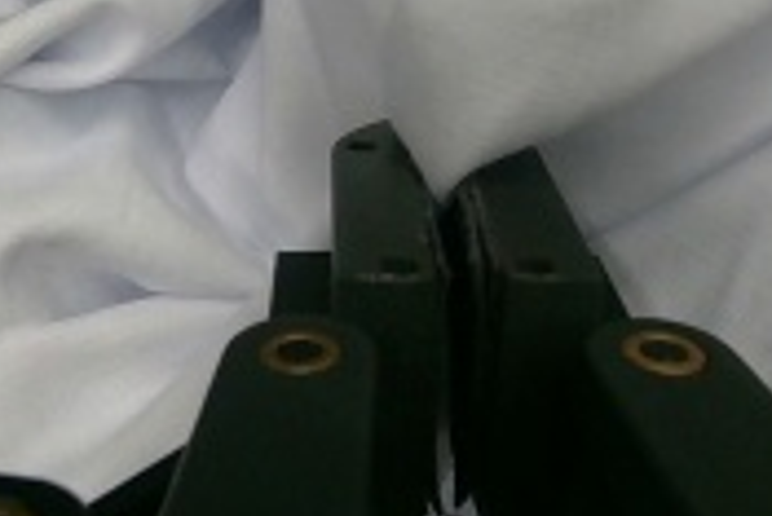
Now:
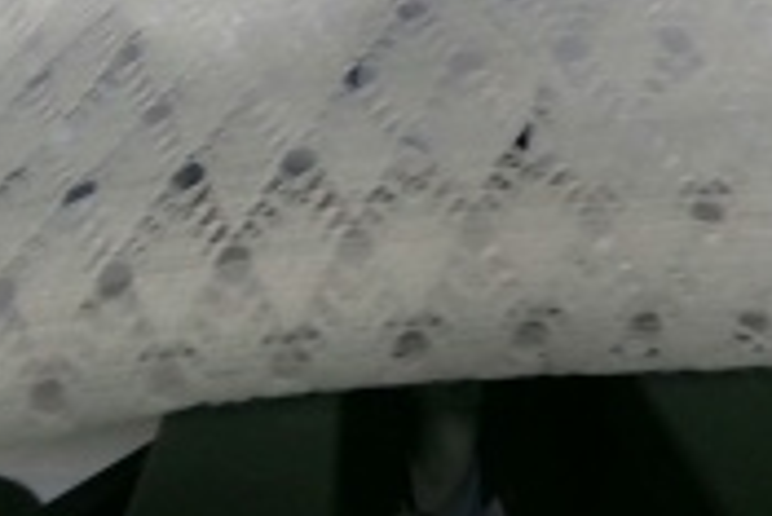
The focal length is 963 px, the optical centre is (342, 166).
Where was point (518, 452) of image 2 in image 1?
on the gripper
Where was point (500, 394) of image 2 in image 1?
on the gripper
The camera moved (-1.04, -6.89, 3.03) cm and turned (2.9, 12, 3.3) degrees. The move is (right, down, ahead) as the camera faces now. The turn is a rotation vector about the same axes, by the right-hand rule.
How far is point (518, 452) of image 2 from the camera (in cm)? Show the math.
Same point in image 1: it moves with the camera, so can't triangulate
Depth by eye: about 8.4 cm
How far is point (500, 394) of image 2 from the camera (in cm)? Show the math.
Same point in image 1: it moves with the camera, so can't triangulate
Depth by eye: about 8.4 cm
